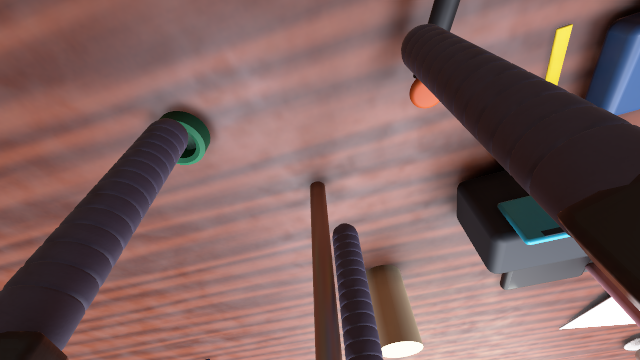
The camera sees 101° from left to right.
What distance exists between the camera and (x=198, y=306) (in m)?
0.478

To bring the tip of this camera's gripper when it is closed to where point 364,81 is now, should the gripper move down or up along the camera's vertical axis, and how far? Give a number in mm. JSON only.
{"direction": "up", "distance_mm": 70}

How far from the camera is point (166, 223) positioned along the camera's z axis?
0.338m

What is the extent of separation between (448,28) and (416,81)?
0.037 metres

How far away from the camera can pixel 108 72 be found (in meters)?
0.221

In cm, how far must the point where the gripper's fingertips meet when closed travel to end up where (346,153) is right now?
14.9

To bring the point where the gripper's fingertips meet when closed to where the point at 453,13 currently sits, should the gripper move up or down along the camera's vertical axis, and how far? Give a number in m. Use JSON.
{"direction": "up", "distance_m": 0.091}

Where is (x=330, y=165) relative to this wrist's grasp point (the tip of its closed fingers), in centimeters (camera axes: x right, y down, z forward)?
(1.6, 0.1, 15.3)

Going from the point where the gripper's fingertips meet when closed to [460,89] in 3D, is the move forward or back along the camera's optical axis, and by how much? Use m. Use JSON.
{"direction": "back", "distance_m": 0.074}

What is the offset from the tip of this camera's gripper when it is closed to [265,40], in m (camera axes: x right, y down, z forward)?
(-0.038, -0.094, 0.072)

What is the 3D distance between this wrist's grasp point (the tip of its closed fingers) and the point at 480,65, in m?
0.088

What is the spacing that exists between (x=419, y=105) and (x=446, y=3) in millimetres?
64

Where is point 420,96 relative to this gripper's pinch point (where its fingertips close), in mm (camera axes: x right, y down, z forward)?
(78, -44, 55)

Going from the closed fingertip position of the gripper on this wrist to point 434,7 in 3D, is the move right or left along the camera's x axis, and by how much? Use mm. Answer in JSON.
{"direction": "right", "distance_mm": 79}

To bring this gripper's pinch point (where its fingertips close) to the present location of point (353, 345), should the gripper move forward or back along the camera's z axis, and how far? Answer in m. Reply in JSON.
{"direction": "back", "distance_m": 0.021}

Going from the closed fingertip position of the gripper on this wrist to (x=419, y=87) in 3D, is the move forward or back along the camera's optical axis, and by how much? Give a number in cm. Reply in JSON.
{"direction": "forward", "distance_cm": 5.1}

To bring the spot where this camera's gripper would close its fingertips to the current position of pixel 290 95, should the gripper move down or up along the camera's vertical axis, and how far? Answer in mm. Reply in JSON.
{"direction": "up", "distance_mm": 59}

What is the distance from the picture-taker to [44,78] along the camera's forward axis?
0.221 m

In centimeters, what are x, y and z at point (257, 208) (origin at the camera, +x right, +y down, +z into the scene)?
(-7.7, 3.5, 33.0)
